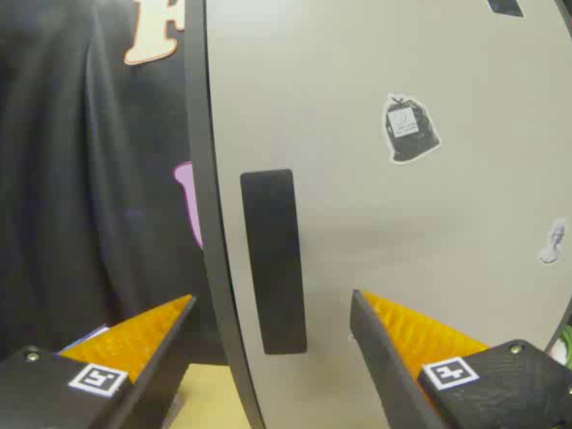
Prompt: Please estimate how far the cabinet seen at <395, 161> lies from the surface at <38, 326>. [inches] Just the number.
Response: 32.2

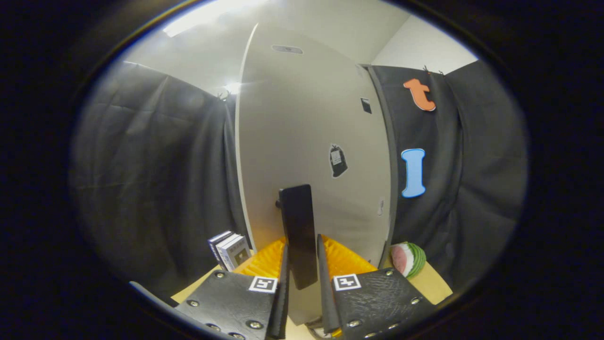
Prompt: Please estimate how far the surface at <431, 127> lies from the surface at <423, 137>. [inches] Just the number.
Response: 3.8

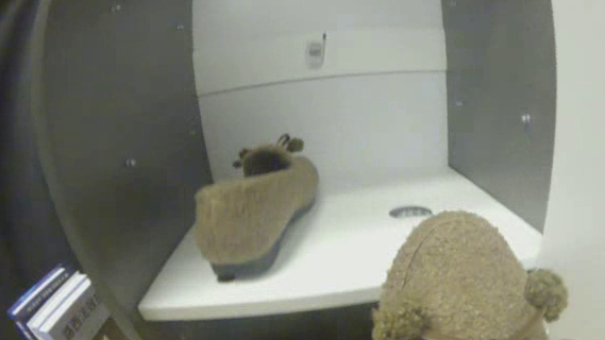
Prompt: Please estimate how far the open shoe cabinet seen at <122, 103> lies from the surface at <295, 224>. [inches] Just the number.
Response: 8.2

